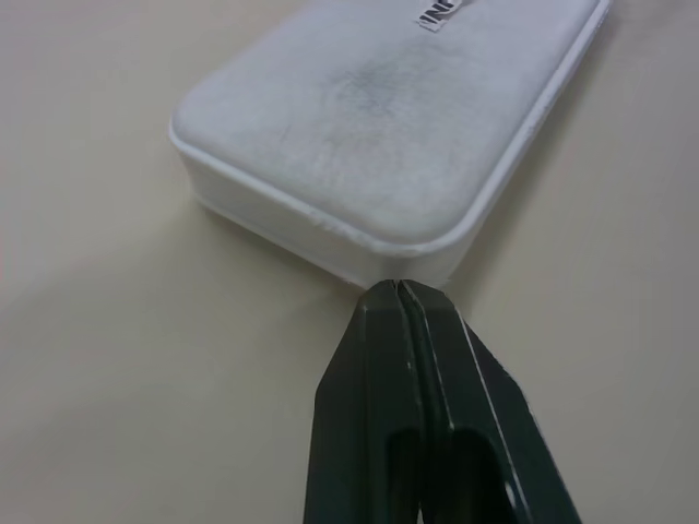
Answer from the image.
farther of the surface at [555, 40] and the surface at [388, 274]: The surface at [555, 40].
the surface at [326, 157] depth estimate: 100 mm.
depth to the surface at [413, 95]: 112 mm.
